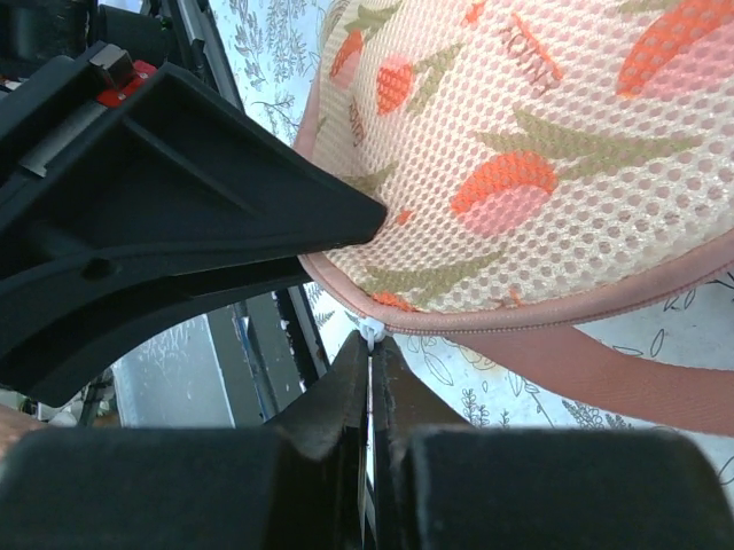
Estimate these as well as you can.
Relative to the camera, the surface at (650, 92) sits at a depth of 9 cm.
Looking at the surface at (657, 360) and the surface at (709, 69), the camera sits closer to the surface at (709, 69).
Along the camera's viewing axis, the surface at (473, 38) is 12 cm out.
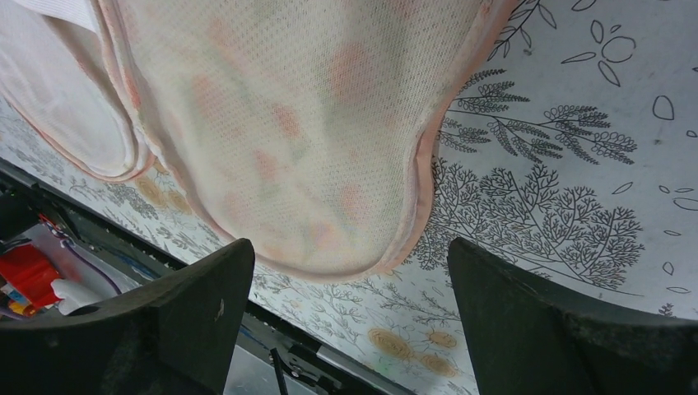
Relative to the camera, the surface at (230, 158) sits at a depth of 24 cm.
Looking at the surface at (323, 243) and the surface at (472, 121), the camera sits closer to the surface at (472, 121).
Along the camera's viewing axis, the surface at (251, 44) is 17 cm out.
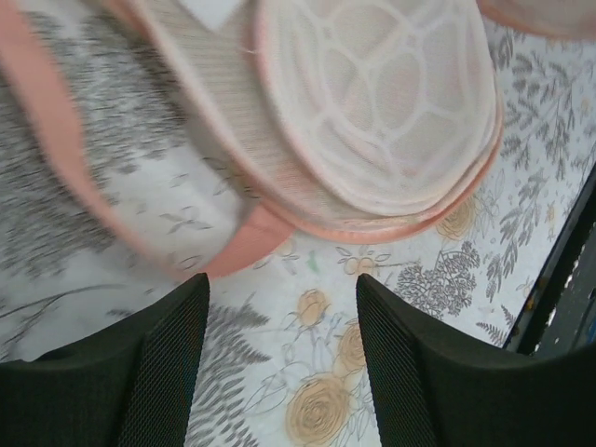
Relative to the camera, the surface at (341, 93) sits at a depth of 20 cm.
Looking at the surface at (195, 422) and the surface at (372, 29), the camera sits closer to the surface at (195, 422).
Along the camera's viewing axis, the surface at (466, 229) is 26 cm out.
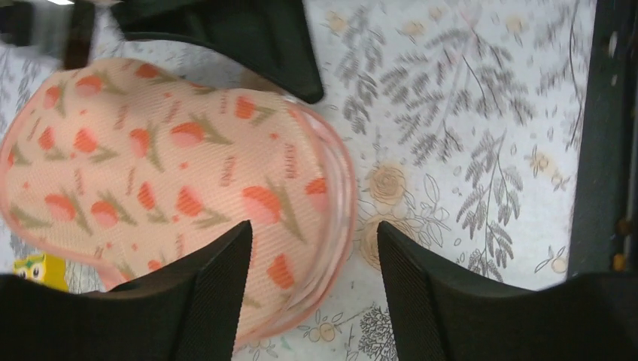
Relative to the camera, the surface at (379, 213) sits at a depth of 23 cm.
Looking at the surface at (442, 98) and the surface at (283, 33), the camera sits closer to the surface at (283, 33).
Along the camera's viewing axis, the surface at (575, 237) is 19 cm out.
